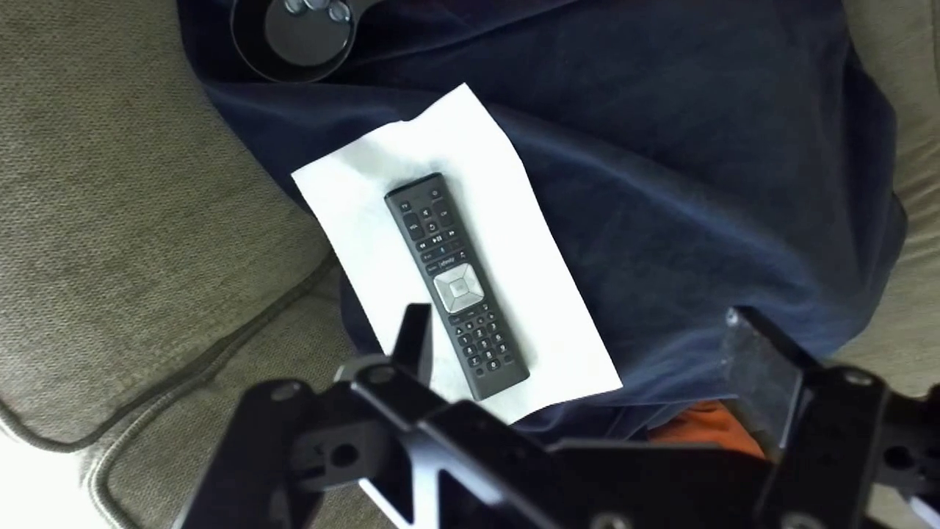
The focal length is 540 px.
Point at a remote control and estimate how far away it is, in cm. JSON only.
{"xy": [455, 286], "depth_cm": 44.2}
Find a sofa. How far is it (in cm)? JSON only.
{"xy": [147, 147], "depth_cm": 38.3}
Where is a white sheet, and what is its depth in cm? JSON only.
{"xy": [543, 294], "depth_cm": 44.8}
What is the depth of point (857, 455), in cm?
8.5
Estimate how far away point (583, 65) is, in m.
0.414
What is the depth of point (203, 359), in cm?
45.8
